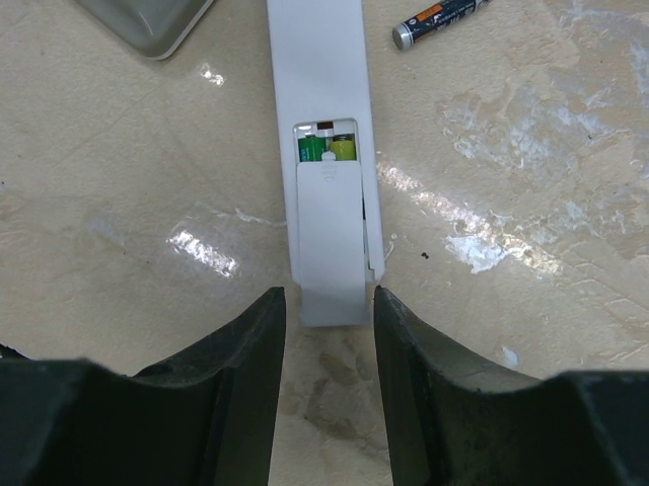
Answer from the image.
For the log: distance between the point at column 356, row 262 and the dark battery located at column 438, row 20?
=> ~10.1 cm
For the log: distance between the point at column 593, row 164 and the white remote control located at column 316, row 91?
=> ~11.8 cm
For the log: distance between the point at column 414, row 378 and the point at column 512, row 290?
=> ~11.1 cm
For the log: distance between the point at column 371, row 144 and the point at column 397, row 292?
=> ~6.3 cm
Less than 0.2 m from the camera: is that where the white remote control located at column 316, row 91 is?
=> yes
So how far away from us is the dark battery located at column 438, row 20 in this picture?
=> ~15.6 cm
